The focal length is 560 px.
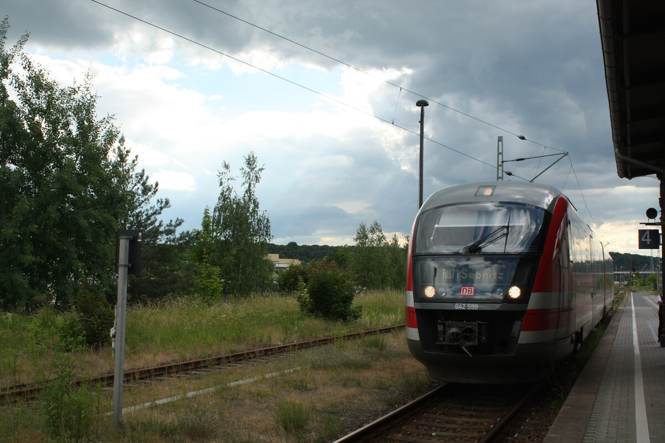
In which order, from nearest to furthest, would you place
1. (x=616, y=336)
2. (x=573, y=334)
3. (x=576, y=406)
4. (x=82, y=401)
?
(x=82, y=401), (x=576, y=406), (x=573, y=334), (x=616, y=336)

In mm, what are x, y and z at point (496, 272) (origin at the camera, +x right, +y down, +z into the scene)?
(2298, 719, 7840)

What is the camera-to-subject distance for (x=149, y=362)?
1167cm

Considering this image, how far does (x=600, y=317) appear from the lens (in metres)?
16.9

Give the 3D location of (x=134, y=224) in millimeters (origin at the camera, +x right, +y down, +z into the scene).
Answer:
(-15346, 236, 43281)

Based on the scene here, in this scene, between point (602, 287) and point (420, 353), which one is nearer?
point (420, 353)

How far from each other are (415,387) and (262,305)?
40.1 feet

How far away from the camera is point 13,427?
20.2ft

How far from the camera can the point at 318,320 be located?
18266 millimetres

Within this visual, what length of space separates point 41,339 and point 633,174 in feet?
54.4

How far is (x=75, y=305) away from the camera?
43.0ft

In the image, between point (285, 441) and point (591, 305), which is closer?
point (285, 441)

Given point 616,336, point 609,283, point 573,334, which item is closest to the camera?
point 573,334

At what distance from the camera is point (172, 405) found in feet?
25.0

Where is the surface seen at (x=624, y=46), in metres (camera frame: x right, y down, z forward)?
(4.34, -2.60, 8.30)

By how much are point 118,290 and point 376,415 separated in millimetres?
3675

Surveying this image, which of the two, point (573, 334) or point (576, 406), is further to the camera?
point (573, 334)

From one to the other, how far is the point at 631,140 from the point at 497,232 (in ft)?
21.5

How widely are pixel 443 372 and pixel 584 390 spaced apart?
2.45m

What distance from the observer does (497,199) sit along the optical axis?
877cm

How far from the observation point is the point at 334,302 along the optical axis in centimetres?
1886

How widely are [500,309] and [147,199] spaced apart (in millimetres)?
40930

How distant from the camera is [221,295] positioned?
99.0 ft
